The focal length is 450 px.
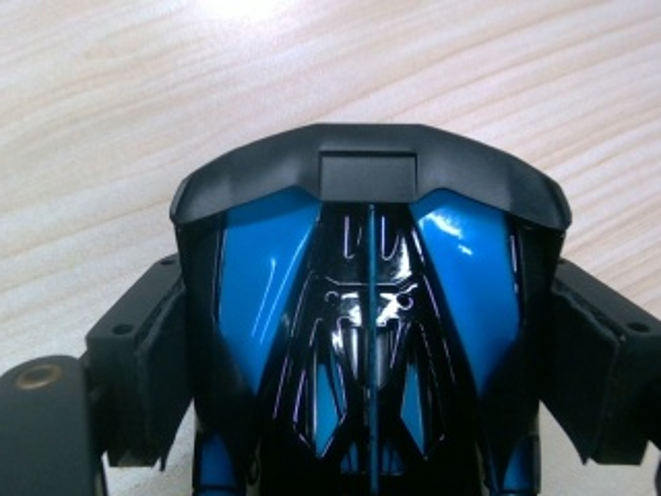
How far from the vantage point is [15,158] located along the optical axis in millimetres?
135

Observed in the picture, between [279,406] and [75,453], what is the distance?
1.35 inches

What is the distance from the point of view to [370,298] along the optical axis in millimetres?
75

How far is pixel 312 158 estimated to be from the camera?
73 millimetres

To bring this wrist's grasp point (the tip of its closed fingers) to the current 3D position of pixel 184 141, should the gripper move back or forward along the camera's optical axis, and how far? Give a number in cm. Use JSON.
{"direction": "forward", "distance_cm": 2.9}

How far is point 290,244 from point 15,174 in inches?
4.30

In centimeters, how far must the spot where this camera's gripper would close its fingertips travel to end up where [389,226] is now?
4.1

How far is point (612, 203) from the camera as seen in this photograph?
5.88 inches

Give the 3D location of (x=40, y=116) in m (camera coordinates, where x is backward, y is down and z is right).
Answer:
(-0.140, -0.042, -0.094)

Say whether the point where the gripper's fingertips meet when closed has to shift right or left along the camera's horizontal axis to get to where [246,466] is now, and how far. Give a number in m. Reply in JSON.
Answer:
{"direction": "left", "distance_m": 0.020}

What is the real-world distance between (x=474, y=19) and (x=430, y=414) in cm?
15.4

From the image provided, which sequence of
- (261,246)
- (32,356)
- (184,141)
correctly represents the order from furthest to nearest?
(184,141)
(32,356)
(261,246)

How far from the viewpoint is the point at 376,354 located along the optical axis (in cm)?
7.6

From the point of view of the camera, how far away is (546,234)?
7.7 centimetres

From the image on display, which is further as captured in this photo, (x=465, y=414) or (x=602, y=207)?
(x=602, y=207)

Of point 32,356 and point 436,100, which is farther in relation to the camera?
point 436,100

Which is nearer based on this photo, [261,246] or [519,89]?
[261,246]

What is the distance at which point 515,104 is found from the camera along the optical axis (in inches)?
6.28

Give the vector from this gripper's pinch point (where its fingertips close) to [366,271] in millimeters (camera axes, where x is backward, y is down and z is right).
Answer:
(39, -4, 0)

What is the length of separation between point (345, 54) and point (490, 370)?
0.124 meters

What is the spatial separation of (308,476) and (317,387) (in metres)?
0.016

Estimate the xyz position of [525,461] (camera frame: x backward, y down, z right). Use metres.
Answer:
(-0.076, 0.036, 0.033)

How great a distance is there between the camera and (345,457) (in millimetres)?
77

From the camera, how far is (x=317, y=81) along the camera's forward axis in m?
0.155

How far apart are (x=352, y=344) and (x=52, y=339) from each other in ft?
0.295

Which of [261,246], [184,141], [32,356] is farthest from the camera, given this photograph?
[184,141]

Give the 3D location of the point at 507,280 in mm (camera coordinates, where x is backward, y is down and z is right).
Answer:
(-75, 5, 29)
